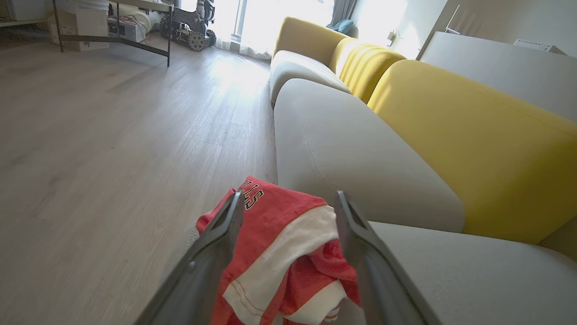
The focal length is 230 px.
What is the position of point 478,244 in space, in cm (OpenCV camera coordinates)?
(46.4, 20.0, 55.1)

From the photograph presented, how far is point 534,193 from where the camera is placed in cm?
63.8

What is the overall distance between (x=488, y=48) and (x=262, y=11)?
3.13 meters

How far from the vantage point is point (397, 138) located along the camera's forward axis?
3.325ft

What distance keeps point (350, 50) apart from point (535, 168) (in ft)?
6.12

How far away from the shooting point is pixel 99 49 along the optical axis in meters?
1.92

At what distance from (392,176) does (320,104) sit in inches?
21.30

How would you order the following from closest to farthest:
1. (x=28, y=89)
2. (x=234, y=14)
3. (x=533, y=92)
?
1. (x=533, y=92)
2. (x=28, y=89)
3. (x=234, y=14)

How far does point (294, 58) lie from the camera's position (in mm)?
2071

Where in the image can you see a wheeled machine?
(191, 30)

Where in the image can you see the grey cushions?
[342,148]

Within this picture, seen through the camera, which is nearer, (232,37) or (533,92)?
(533,92)

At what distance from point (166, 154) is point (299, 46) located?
2193 millimetres

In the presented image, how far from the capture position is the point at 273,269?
0.632 feet

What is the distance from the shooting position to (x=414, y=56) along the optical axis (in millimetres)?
1784

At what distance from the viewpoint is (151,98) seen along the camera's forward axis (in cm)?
145.1

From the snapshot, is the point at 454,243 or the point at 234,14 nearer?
the point at 454,243

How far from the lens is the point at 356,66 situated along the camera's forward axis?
1.90 meters

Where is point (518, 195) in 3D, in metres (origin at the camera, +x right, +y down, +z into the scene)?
(0.674, 0.096, 0.656)

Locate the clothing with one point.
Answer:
[278,245]
